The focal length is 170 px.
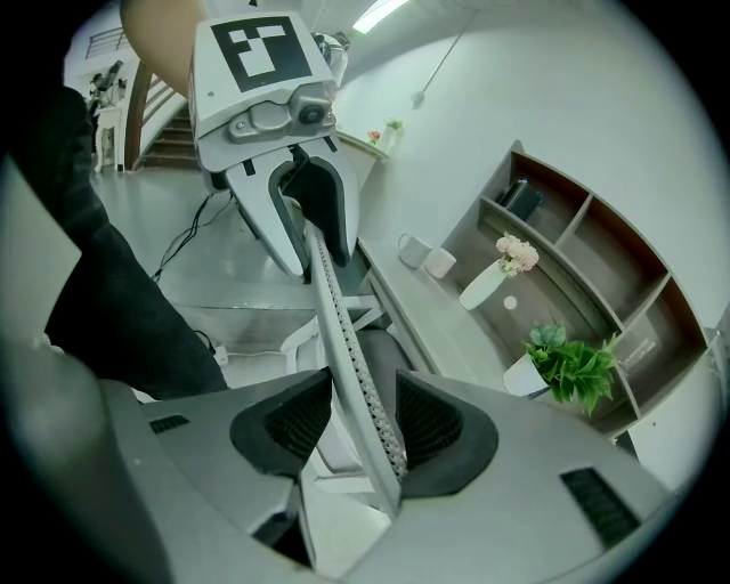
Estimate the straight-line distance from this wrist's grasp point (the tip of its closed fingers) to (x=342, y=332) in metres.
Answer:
0.03

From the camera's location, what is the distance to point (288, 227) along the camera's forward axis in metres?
0.11

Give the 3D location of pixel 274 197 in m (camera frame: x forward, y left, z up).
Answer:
(0.100, 0.062, 0.061)

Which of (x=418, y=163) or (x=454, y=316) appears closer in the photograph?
(x=454, y=316)

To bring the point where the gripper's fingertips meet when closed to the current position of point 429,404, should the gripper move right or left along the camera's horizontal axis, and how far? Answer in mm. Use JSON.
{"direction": "right", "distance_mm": 38}

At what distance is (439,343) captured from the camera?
0.36 m

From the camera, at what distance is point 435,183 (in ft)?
2.76

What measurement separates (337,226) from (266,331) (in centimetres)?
85.3

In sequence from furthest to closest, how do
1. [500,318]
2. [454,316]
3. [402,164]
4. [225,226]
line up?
[402,164] > [225,226] > [500,318] > [454,316]

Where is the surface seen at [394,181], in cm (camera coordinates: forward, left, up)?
(111.0, -20.1, 76.4)

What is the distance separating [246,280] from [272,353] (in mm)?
402

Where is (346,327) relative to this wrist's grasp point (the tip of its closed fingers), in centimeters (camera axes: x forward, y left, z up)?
(0.9, 0.7, 2.6)

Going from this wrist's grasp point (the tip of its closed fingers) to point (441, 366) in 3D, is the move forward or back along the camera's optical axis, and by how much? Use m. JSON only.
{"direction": "forward", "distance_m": 0.208}

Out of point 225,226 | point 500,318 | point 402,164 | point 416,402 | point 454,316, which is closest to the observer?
point 416,402

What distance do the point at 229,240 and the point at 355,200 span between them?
110.4 centimetres

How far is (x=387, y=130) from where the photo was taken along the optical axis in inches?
41.42

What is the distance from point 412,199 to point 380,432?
45.03 inches

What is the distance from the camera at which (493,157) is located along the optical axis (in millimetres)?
564

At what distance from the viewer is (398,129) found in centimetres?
102.7

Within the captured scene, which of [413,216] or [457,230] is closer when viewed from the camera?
[457,230]

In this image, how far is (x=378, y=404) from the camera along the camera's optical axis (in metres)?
0.09

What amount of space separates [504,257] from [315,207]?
1.811 feet

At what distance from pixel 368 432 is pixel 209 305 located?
32.09 inches

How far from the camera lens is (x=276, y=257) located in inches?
4.30

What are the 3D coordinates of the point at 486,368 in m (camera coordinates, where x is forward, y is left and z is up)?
(0.372, -0.315, -0.211)

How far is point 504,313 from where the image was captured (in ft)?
1.84
